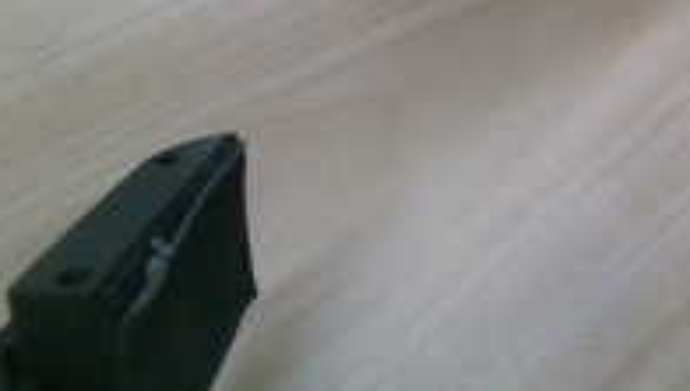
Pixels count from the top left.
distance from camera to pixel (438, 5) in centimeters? 15.1 cm
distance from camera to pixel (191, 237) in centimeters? 8.3 cm
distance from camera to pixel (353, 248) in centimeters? 12.9 cm
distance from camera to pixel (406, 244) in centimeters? 12.9 cm
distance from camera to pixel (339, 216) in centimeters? 13.2 cm
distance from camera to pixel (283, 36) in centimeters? 15.0 cm
